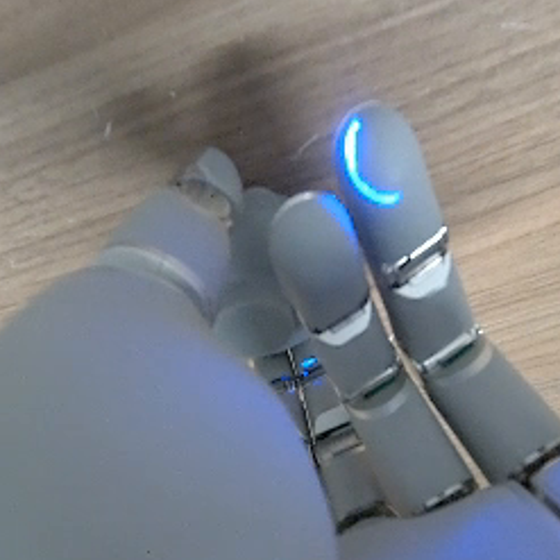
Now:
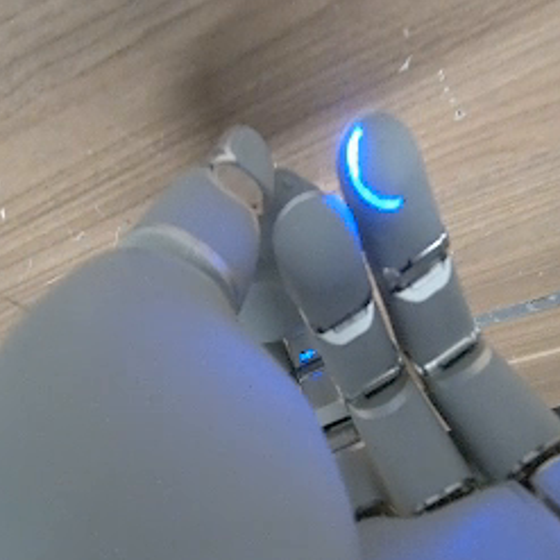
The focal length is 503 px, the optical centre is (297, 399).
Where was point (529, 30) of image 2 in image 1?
[499, 318]
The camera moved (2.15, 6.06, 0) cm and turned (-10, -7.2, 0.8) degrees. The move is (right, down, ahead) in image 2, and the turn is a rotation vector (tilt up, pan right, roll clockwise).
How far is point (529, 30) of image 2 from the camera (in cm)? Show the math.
Match in image 1: (499, 318)
Lens distortion: small, but non-square pixels can throw off triangulation
Depth by eye ≈ 19.0 cm
